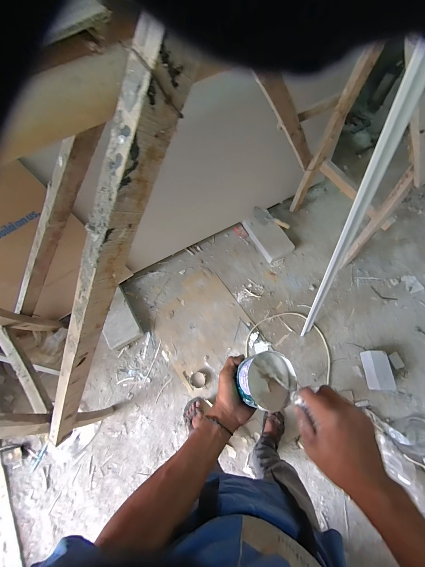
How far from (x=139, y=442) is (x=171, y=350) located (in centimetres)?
49.8

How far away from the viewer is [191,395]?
1.32 m

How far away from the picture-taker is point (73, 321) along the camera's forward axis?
18.03 inches

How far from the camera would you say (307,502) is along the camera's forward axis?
62.5cm

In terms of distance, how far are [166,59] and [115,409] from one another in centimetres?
150.2

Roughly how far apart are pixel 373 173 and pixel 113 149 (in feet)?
1.86

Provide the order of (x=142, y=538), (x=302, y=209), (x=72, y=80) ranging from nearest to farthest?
(x=72, y=80) < (x=142, y=538) < (x=302, y=209)

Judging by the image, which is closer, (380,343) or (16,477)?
(16,477)

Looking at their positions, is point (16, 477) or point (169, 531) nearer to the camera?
point (169, 531)

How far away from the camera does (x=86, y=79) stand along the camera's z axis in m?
0.24

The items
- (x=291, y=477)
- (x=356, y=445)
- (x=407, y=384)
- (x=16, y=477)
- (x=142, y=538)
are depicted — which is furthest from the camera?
(x=407, y=384)

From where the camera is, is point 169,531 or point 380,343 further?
point 380,343

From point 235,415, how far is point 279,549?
0.18 m

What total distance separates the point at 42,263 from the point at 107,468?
3.564 ft

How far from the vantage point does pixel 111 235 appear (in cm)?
33.9

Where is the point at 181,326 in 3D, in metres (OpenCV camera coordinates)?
(-0.199, 0.277, 1.469)

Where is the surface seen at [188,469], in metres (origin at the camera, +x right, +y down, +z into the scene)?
(-0.040, 0.310, 0.384)

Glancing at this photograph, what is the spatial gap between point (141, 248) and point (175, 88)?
1.28 m

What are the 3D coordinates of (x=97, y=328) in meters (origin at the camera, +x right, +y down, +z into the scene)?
(-0.248, 0.098, 0.496)

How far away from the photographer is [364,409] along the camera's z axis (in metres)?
1.29

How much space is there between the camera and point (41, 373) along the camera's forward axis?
1304 mm

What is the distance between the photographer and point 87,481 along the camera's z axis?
1.17 meters

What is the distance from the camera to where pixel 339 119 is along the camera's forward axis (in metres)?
1.06
